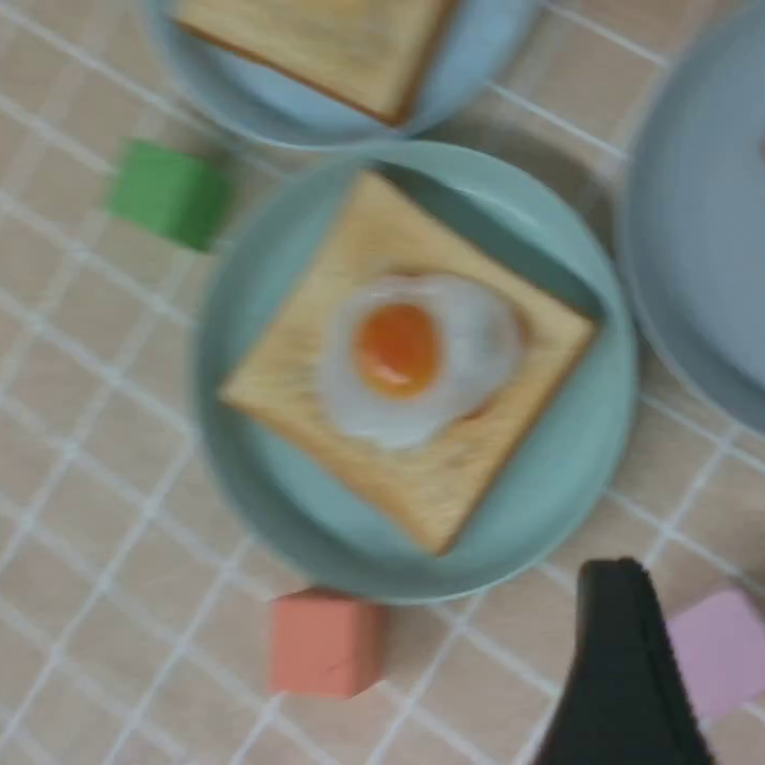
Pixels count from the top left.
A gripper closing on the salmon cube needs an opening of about 4.8cm.
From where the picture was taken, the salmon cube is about 37.7cm away.
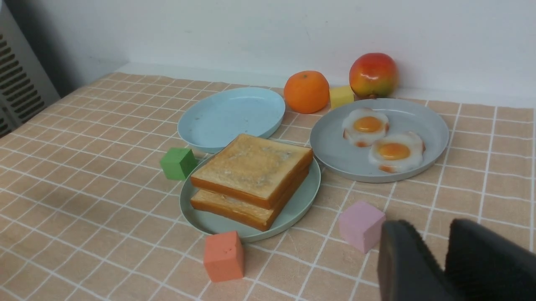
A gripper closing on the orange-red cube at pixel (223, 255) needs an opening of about 4.4cm.
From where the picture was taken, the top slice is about 48.8cm away.
